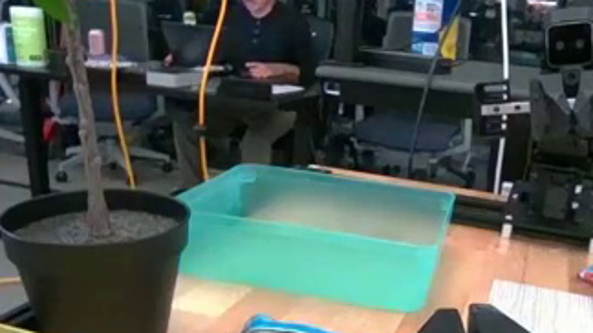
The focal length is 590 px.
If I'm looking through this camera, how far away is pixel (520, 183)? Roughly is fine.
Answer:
~79 centimetres
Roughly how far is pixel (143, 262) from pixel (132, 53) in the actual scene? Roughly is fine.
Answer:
~274 centimetres
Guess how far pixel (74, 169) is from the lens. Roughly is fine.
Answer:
~381 centimetres
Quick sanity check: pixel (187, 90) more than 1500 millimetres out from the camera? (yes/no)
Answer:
yes
